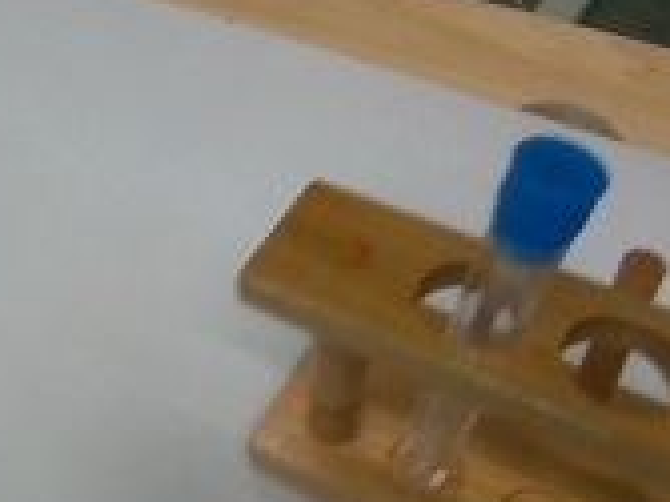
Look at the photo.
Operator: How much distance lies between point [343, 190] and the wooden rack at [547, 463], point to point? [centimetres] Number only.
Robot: 9.3
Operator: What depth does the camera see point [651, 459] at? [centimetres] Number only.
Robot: 16.4
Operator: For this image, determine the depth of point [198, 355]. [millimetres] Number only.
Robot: 274
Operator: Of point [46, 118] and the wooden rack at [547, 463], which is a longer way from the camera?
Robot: point [46, 118]
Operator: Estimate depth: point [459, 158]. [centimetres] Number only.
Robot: 33.8
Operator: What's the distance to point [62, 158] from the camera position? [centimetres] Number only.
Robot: 33.2
